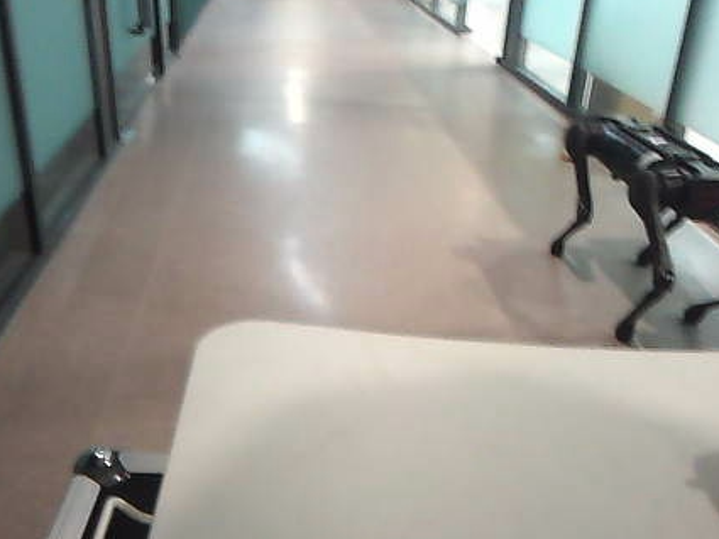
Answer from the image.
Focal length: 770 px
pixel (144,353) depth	6.1 ft.
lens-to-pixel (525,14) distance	15.4 ft.
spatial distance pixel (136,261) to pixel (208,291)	1.0 ft.
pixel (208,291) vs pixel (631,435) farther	Pixel (208,291).
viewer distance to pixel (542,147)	11.8 ft.
